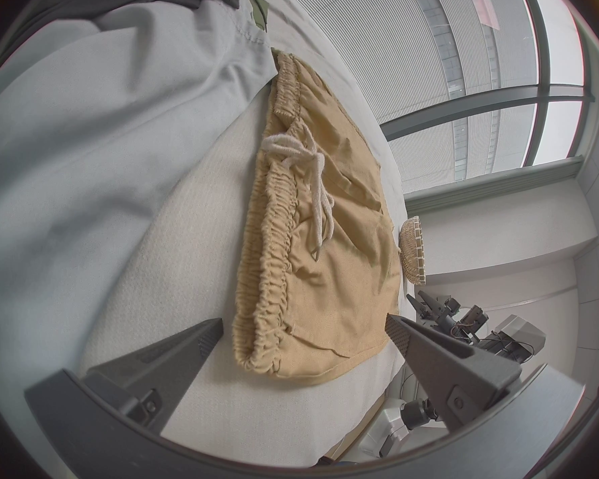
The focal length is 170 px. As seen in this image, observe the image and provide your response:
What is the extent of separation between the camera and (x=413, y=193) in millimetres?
1619

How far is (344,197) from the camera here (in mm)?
213

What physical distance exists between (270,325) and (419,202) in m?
2.089

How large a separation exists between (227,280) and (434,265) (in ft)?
7.175

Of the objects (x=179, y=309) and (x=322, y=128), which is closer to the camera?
(x=179, y=309)

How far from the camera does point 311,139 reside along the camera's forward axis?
133mm

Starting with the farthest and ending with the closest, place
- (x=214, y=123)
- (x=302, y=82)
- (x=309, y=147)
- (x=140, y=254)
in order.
(x=302, y=82) → (x=309, y=147) → (x=214, y=123) → (x=140, y=254)

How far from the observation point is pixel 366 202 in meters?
0.246

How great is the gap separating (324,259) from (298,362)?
0.346ft

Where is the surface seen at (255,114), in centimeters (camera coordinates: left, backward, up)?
(4.1, -13.5, 11.5)

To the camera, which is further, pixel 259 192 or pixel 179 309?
pixel 259 192

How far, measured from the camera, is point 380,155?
625 millimetres

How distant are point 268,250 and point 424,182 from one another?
2043mm

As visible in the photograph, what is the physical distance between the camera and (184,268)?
80 mm

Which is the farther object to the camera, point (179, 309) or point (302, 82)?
point (302, 82)

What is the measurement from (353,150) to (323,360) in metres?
0.243

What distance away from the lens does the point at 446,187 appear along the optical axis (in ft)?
4.577

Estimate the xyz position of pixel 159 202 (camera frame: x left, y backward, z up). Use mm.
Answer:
(63, -64, 16)

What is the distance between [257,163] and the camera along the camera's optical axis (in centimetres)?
12.0

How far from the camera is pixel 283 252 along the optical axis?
111 mm

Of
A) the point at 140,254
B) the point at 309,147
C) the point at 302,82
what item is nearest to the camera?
the point at 140,254

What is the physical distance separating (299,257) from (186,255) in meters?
0.076

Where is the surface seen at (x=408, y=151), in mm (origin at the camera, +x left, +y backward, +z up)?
(-950, -1251, 759)
